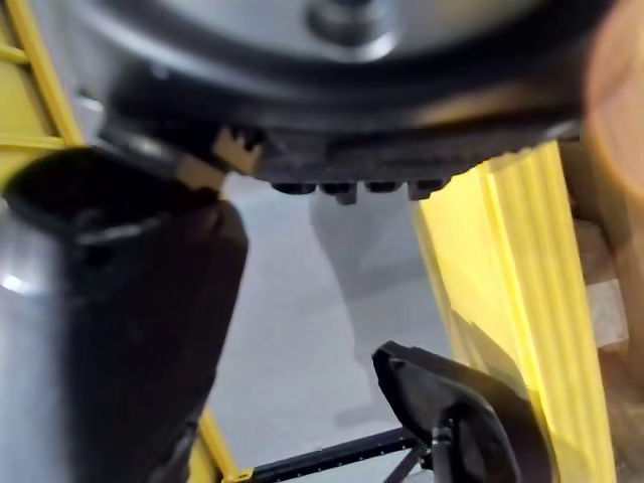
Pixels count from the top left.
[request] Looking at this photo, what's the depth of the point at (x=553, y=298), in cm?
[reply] about 20.8 cm
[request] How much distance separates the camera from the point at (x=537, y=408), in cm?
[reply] about 23.4 cm
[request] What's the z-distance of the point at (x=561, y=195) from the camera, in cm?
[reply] about 19.3 cm
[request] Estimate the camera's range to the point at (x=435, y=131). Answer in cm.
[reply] about 4.7 cm
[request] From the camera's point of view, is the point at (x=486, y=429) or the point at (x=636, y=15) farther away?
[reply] the point at (x=486, y=429)
